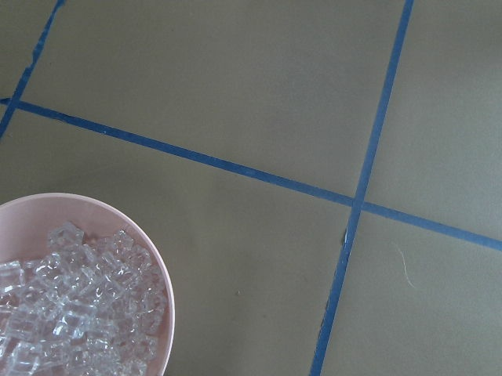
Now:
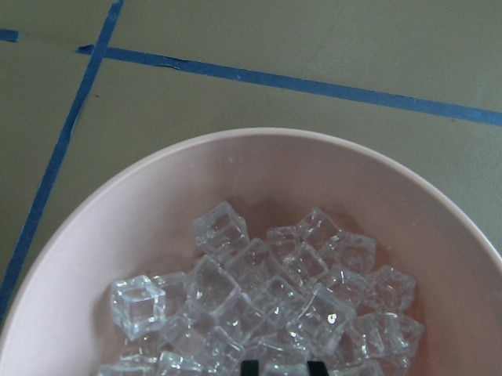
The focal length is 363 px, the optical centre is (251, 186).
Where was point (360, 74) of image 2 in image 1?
[184, 138]
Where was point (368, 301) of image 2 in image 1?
[141, 284]
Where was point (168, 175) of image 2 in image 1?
[21, 211]
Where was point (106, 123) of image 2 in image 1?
[13, 156]
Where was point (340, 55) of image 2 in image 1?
[174, 123]
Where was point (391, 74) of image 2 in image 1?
[204, 139]
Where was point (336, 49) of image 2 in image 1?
[172, 118]
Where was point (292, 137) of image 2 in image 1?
[84, 199]
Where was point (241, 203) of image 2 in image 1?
[77, 223]
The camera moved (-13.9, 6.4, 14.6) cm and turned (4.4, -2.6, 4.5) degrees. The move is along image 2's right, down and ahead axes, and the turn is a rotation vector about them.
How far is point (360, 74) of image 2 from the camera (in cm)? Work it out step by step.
Match in image 1: (184, 138)
Lens distortion: small
Without the rotation = (184, 138) rotated by (-4.4, 2.6, -4.5) degrees = (199, 171)
Disparity in x = 199 − 360 = -161 px
Pixels from centre = 199 − 251 = -52 px
Depth = (focal length × move right − pixels from centre × move ahead) ÷ disparity = (363 × (-13.9) − (-52) × 14.6) ÷ (-161) = (-5045.7 − (-759.2)) ÷ (-161) = -4286.5 ÷ (-161) = 26.6 cm
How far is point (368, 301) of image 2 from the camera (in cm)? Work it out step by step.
Match in image 1: (141, 284)
Lens distortion: small
Without the rotation = (141, 284) rotated by (-4.4, 2.6, -4.5) degrees = (165, 321)
Disparity in x = 165 − 368 = -203 px
Pixels from centre = 165 − 251 = -86 px
Depth = (focal length × move right − pixels from centre × move ahead) ÷ disparity = (363 × (-13.9) − (-86) × 14.6) ÷ (-203) = (-5045.7 − (-1255.6)) ÷ (-203) = -3790.1 ÷ (-203) = 18.7 cm
